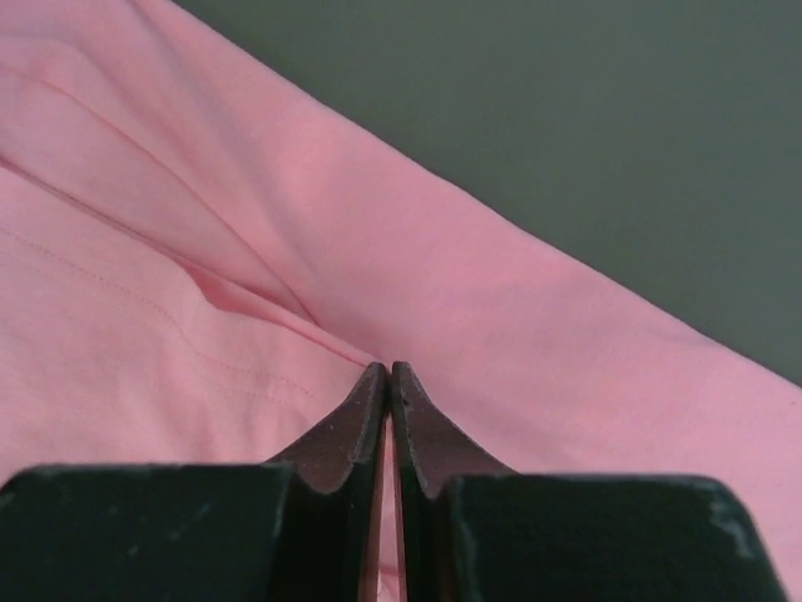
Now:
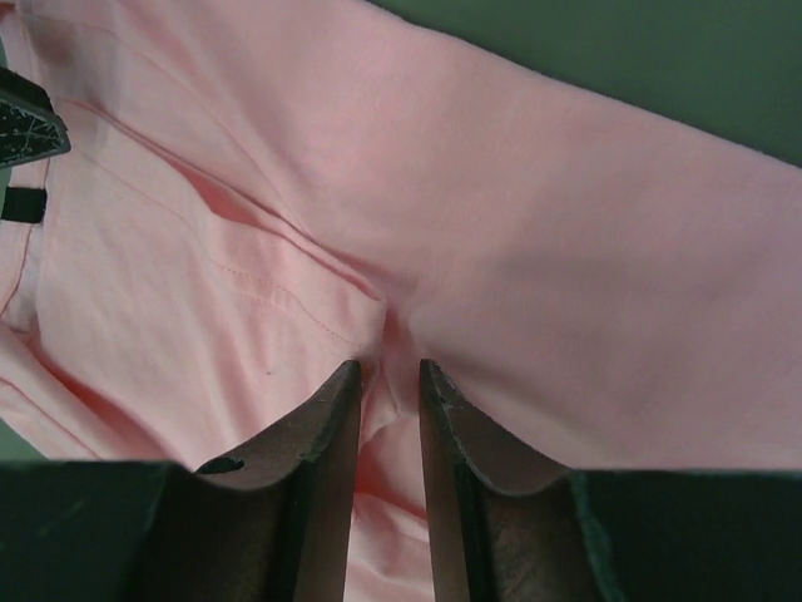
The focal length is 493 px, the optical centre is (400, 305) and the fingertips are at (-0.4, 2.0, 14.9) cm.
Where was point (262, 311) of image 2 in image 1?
[257, 406]
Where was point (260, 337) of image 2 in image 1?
[254, 435]
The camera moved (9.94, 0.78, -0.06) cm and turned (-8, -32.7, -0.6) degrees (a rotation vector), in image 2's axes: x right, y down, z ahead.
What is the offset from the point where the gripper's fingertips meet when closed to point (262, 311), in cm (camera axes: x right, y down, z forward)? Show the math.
Same point in image 1: (257, 406)
Lens distortion: small
Corrected for the turn = (257, 406) rotated by (8, 32.7, 0.6) degrees = (546, 334)
Parallax in x = 546 - 262 = 284 px
Pixels from centre = 546 - 400 = 146 px
Depth = (focal length * move right - pixels from centre * move ahead) / parallax = (493 * 9.94 - 146 * (-0.06)) / 284 = (4900.42 - (-8.76)) / 284 = 4909.18 / 284 = 17.3 cm
Right of the camera = (x - centre x) * depth / focal length = (262 - 400) * 17.3 / 493 = -4.8 cm
Down from the camera = (y - centre y) * depth / focal length = (311 - 305) * 17.3 / 493 = 0.2 cm
Offset = (right, down, depth) - fingertips = (-4.8, 0.2, 17.3) - (-0.4, 2.0, 14.9) = (-4.4, -1.8, 2.4) cm
If I closed now, would that point be between the fingertips? no
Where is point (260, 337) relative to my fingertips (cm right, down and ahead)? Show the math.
Same point in image 1: (254, 435)
Lens distortion: small
Corrected for the turn = (254, 435) rotated by (8, 32.7, 0.6) degrees = (543, 362)
Parallax in x = 543 - 260 = 283 px
Pixels from centre = 543 - 400 = 143 px
Depth = (focal length * move right - pixels from centre * move ahead) / parallax = (493 * 9.94 - 143 * (-0.06)) / 283 = (4900.42 - (-8.58)) / 283 = 4909 / 283 = 17.3 cm
Right of the camera = (x - centre x) * depth / focal length = (260 - 400) * 17.3 / 493 = -4.9 cm
Down from the camera = (y - centre y) * depth / focal length = (337 - 305) * 17.3 / 493 = 1.1 cm
Offset = (right, down, depth) - fingertips = (-4.9, 1.1, 17.3) - (-0.4, 2.0, 14.9) = (-4.5, -0.9, 2.4) cm
If I closed now, would that point be between the fingertips? no
